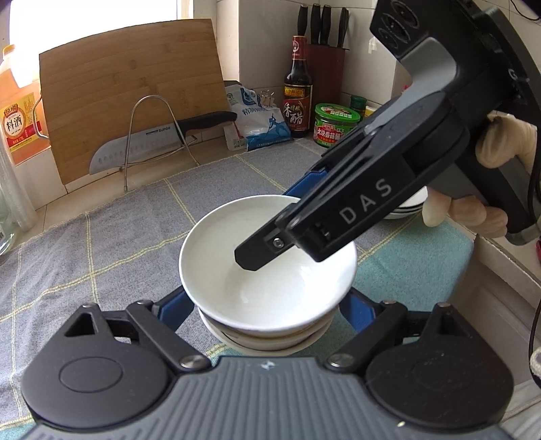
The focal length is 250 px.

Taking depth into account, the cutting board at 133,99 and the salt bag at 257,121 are 25.4 centimeters apart.
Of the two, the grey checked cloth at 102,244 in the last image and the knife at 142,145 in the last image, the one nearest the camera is the grey checked cloth.
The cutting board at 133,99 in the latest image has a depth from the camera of 35.2 centimeters.
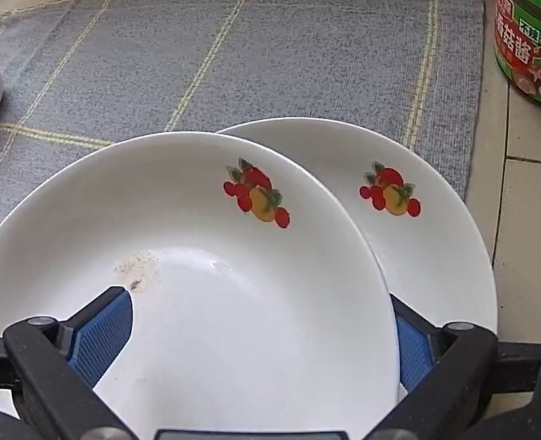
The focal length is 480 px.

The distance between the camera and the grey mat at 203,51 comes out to 32.3 centimeters.
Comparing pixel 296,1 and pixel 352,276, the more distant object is pixel 296,1.
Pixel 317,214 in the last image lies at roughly 13.8 centimeters from the camera.
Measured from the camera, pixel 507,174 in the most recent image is 21.9 centimeters away.
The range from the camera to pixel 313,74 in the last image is 28.3 centimeters.
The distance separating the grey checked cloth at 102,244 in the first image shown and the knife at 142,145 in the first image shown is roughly 18.8 centimeters.
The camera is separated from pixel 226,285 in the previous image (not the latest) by 17.4 centimeters.
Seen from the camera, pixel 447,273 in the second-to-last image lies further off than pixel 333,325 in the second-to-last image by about 4.2 centimeters.
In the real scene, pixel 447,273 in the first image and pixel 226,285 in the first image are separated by 28.2 centimeters, point to point.
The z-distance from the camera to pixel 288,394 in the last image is 13.3 centimeters.
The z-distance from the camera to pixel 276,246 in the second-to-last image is 12.4 centimeters.
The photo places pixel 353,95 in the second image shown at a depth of 26.7 centimeters.
